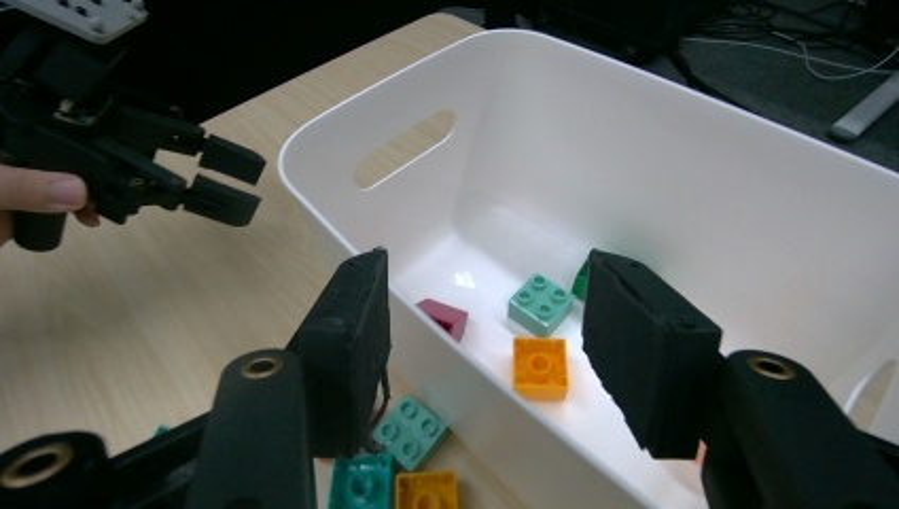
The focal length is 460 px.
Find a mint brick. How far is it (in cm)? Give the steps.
Pixel: (541, 304)
Edge pixels: (525, 327), (555, 283)
Size in the image = √((555 − 525)² + (327 − 283)²) = 53 px
Physical size ≈ 3.6 cm
Distance = focal length × physical size / size in the image = 460 × 3.6 / 53 = 31.2 cm
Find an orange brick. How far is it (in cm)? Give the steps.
Pixel: (541, 370)
Edge pixels: (540, 338), (540, 401)
Size in the image = 401 − 338 = 63 px
Physical size ≈ 3.7 cm
Distance = focal length × physical size / size in the image = 460 × 3.7 / 63 = 27.0 cm
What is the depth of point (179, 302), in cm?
34.6
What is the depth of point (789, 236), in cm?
23.1
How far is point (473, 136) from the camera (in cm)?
32.6
